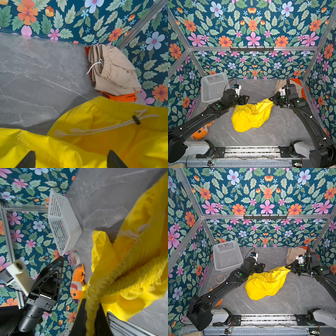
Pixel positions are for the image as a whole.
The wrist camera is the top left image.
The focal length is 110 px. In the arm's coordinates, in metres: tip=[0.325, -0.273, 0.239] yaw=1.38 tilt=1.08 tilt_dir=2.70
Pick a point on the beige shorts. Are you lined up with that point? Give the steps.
Beige shorts: at (115, 73)
Where the gripper would land, going straight down: (40, 163)
Error right in the picture ≈ 0.265 m
Error up in the picture ≈ 0.301 m
Picture right, in the arm's axes = (cos(yaw), sin(yaw)) = (cos(1.38), sin(1.38)) = (0.190, 0.982)
Picture up, in the arm's axes = (-sin(yaw), cos(yaw)) = (-0.982, 0.190)
Move = error right * picture right + error up * picture up = 0.265 * (0.190, 0.982) + 0.301 * (-0.982, 0.190) = (-0.245, 0.317) m
Target = tip + move = (0.325, -0.273) + (-0.245, 0.317) = (0.080, 0.044) m
Distance to move = sqrt((-0.245)^2 + 0.317^2) = 0.401 m
Lined up (within 0.02 m)? 0.401 >= 0.02, so no
